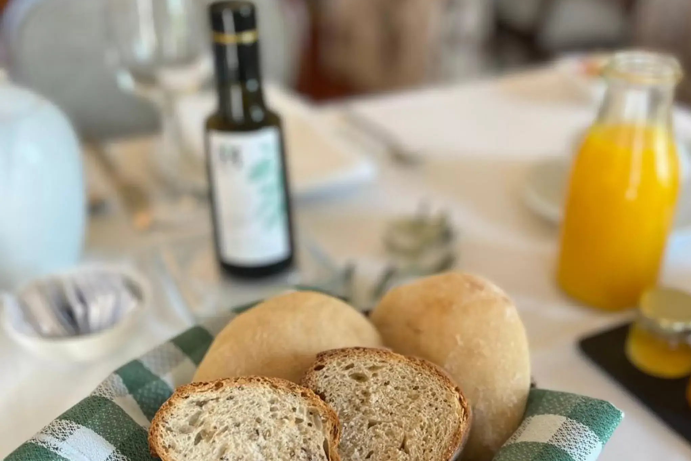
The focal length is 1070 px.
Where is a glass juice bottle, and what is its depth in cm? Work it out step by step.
Position in the image: (622, 185)
Endpoints: (598, 307), (647, 51)
Span in pixels = sqrt((647 - 598)^2 + (307 - 51)^2) = 261 px
Actual span: about 17.3 cm
Distance = focal length * actual span / span in pixels = 1070 * 17.3 / 261 = 70.9 cm
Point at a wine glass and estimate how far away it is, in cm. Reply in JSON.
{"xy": [159, 47], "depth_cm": 87.0}
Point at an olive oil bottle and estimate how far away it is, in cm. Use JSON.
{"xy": [245, 154], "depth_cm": 70.1}
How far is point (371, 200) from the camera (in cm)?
91.0
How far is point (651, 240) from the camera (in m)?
0.722
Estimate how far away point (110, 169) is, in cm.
96.2
